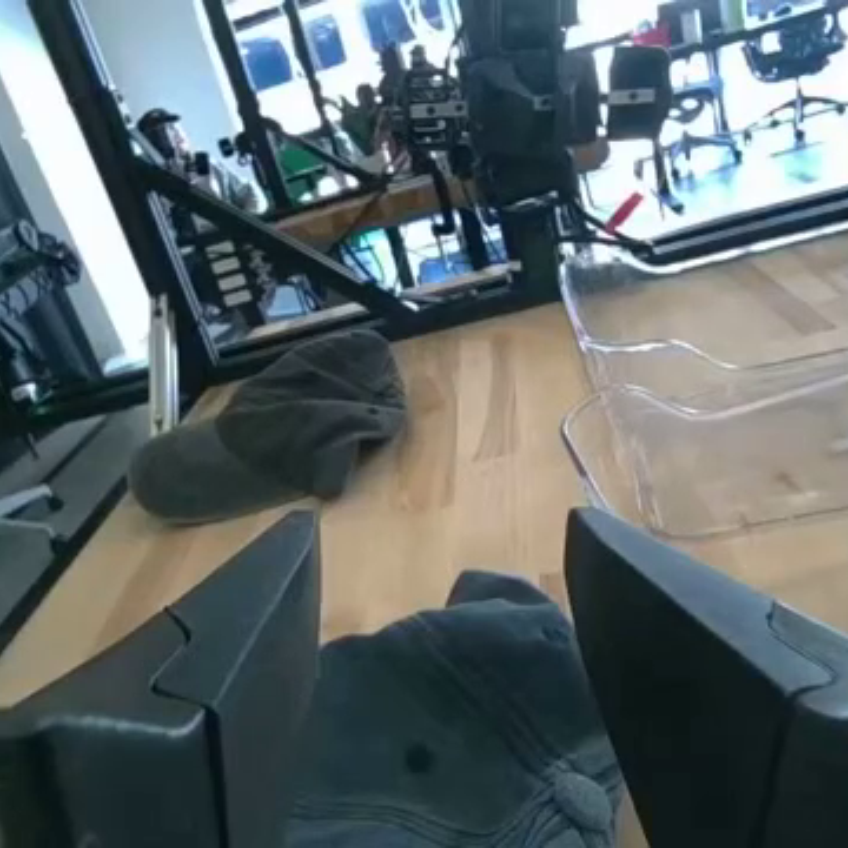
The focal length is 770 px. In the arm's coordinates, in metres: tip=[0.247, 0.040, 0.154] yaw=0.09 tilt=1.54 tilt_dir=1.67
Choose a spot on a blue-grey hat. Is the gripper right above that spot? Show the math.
Blue-grey hat: pixel (460, 707)
Going straight down, the gripper lands: below the image
Offset right in the image ~ -0.029 m
Offset up in the image ~ 0.105 m
Image right, in the arm's axes = (cos(yaw), sin(yaw)) = (cos(0.09), sin(0.09)) = (0.996, 0.090)
Image up, in the arm's axes = (-sin(yaw), cos(yaw)) = (-0.090, 0.996)
Move = offset right * image right + offset up * image up = -0.029 * (0.996, 0.090) + 0.105 * (-0.090, 0.996) = (-0.038, 0.102) m
New position = tip + move = (0.247, 0.040) + (-0.038, 0.102) = (0.209, 0.142) m
Distance to move = sqrt((-0.038)**2 + 0.102**2) = 0.109 m
Lined up (within 0.02 m)? 0.109 >= 0.02, so no
